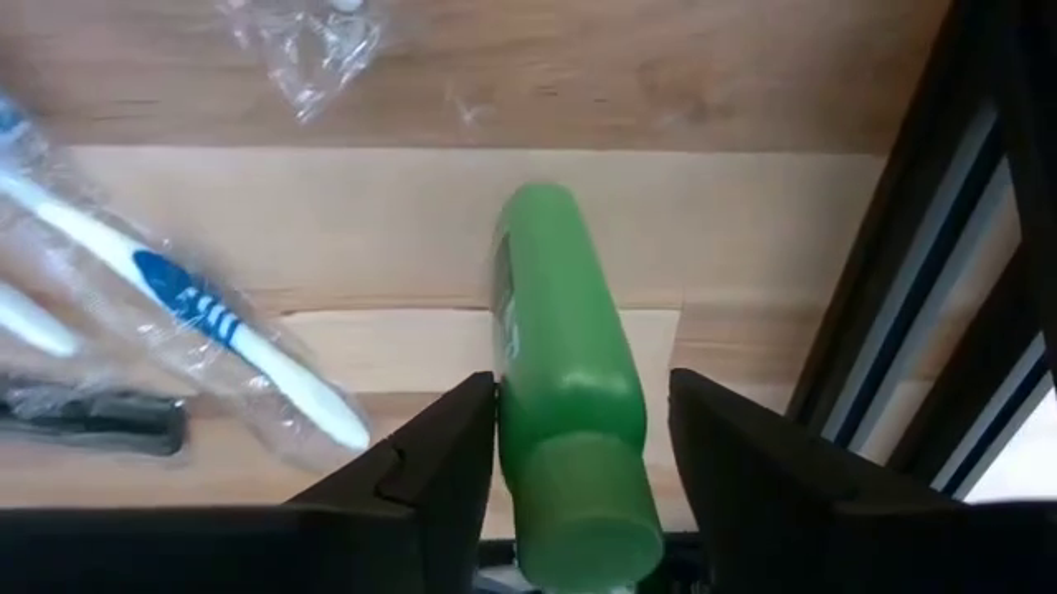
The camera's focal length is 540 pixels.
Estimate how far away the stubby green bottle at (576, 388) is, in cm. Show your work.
Actual size ≈ 2.4 cm
Edges: (500, 398), (639, 381)
Size in the image = √((639 − 500)² + (398 − 381)²) = 140 px
Depth = focal length × actual size / size in the image = 540 × 2.4 / 140 = 9.3 cm
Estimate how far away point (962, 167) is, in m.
0.133
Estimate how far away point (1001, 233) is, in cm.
15.9
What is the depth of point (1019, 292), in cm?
16.8
